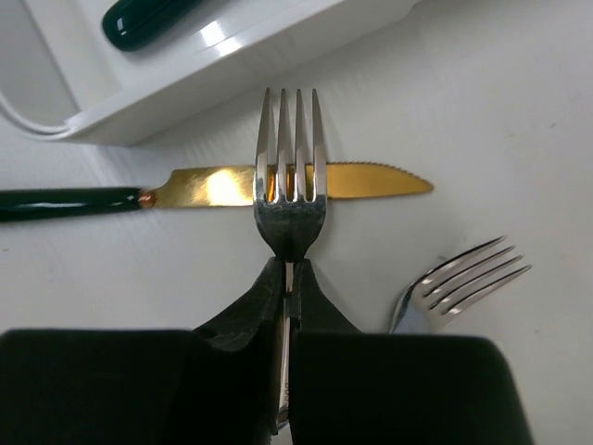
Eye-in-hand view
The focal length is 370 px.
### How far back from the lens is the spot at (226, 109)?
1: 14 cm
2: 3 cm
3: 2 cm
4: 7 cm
1: 14 cm

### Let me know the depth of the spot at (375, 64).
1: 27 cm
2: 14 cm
2: 14 cm

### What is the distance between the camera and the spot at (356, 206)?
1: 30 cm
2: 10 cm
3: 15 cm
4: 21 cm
3: 15 cm

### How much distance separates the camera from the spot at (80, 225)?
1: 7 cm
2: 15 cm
2: 15 cm

